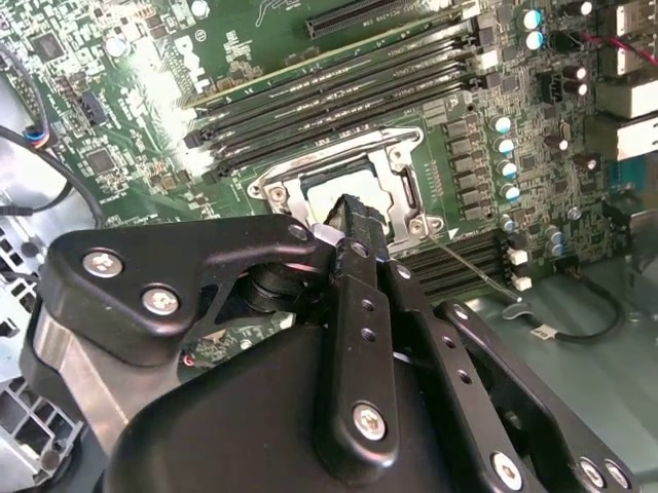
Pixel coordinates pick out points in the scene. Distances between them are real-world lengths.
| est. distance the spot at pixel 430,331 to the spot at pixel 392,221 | 147 mm. |
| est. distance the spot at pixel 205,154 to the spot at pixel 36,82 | 93 mm. |
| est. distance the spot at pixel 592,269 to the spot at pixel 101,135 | 305 mm. |
